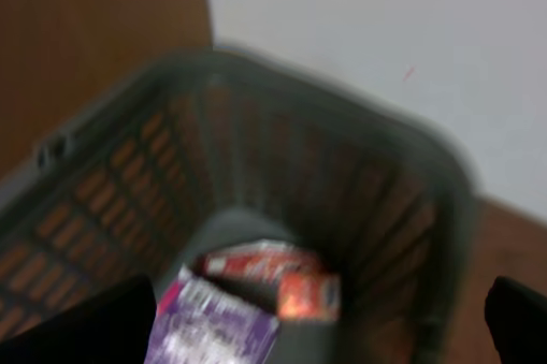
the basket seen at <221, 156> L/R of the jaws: left
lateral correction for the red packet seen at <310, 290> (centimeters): left by 1.0
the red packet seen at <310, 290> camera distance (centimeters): 41.9
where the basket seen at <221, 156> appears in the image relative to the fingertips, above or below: above
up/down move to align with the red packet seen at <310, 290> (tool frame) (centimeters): down by 24.1
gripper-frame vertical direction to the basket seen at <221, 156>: down
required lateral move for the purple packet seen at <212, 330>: left
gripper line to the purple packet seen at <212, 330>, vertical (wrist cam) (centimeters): down by 23.3
